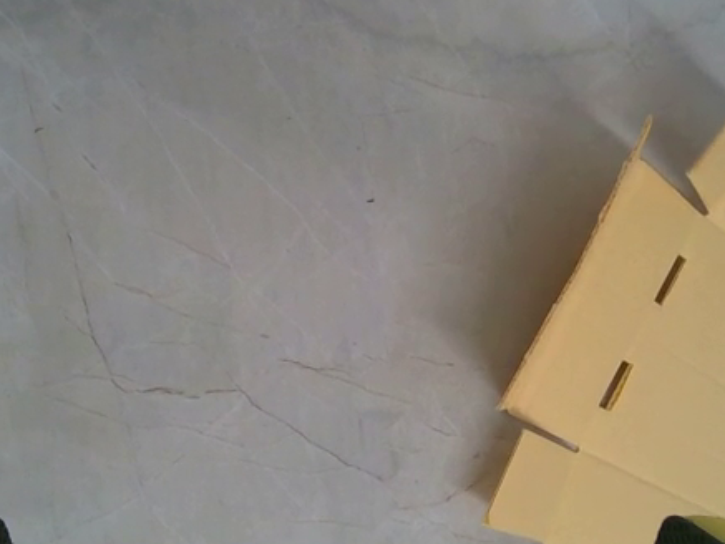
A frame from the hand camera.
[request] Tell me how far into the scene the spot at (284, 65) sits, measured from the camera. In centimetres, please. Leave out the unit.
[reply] 19.2
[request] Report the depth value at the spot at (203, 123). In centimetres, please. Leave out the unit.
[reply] 18.2
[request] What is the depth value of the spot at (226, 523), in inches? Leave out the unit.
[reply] 7.5
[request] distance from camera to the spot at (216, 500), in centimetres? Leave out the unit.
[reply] 18.8
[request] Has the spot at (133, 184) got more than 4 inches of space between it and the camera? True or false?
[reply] true
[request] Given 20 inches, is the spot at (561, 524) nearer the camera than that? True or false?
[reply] true
